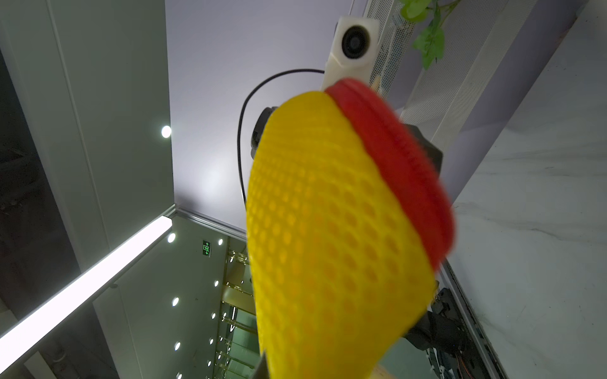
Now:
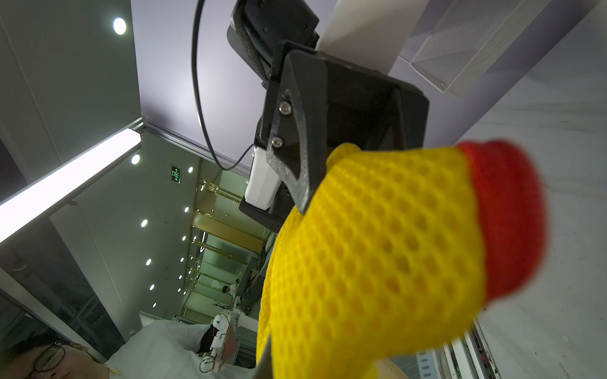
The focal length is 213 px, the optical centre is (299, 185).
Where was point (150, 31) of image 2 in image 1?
[184, 140]
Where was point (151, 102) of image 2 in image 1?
[183, 190]
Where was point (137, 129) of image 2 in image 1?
[170, 215]
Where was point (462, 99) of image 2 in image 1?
[452, 154]
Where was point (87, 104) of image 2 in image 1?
[136, 195]
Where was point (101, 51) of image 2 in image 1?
[151, 153]
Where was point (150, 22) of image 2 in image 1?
[184, 134]
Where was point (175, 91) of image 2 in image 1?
[202, 180]
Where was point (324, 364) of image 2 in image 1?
on the gripper
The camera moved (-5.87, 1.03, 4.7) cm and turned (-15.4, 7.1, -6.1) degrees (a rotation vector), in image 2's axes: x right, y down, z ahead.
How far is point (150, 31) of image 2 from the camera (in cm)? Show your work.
Match in image 1: (184, 140)
Lens distortion: small, but non-square pixels can throw off triangulation
Estimated depth ≈ 59.8 cm
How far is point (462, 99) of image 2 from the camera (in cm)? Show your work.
Match in image 1: (452, 154)
Lens distortion: small, but non-square pixels can throw off triangulation
Estimated depth ≈ 55.7 cm
